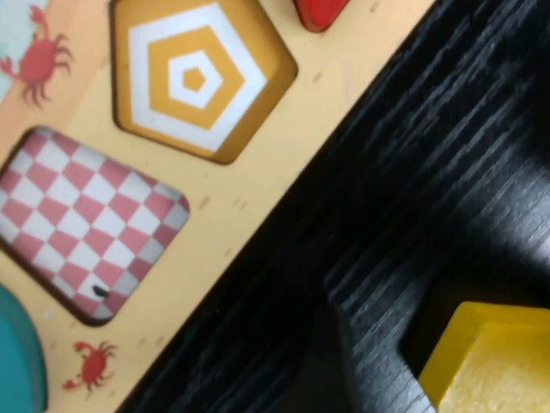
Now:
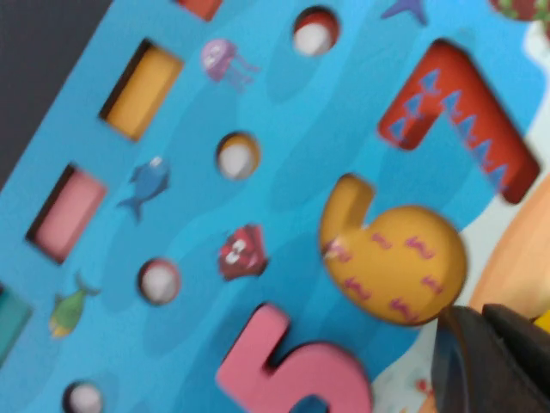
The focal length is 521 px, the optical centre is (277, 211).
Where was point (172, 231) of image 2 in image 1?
out of view
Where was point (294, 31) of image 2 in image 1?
out of view
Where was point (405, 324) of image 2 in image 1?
out of view
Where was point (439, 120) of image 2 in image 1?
out of view
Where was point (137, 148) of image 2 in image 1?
out of view
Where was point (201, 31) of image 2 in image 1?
out of view
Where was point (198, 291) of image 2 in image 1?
out of view
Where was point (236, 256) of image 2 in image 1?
out of view
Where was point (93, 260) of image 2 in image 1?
out of view
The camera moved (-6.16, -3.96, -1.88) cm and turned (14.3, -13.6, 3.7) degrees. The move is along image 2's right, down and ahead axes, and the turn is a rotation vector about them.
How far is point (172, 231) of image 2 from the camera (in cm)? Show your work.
In image 1: out of view, so can't triangulate
Estimated depth ≈ 13.9 cm
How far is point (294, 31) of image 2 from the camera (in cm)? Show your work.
In image 1: out of view, so can't triangulate
Estimated depth ≈ 13.7 cm
